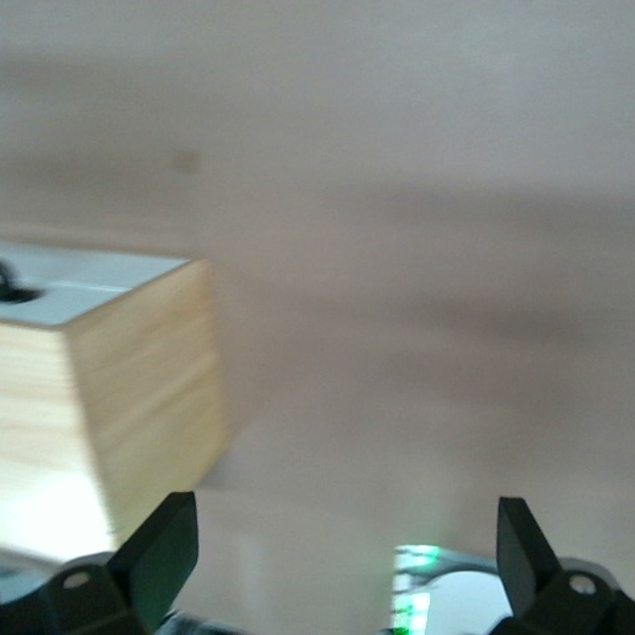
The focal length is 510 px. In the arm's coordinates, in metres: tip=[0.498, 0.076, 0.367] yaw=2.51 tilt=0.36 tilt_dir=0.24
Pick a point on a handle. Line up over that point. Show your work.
Handle: at (4, 291)
Going straight down, the gripper lands at: (458, 241)
Error right in the image ~ -0.378 m
Error up in the image ~ -0.025 m
Image right, in the arm's axes = (cos(yaw), sin(yaw)) = (cos(2.51), sin(2.51)) = (-0.807, 0.590)
Image up, in the arm's axes = (-sin(yaw), cos(yaw)) = (-0.590, -0.807)
Move = error right * image right + error up * image up = -0.378 * (-0.807, 0.590) + (-0.025) * (-0.590, -0.807) = (0.320, -0.203) m
Target = tip + move = (0.498, 0.076) + (0.320, -0.203) = (0.818, -0.127) m
Length of the move = sqrt(0.320**2 + (-0.203)**2) = 0.379 m
Lined up to begin with (within 0.02 m)? 0.379 >= 0.02, so no
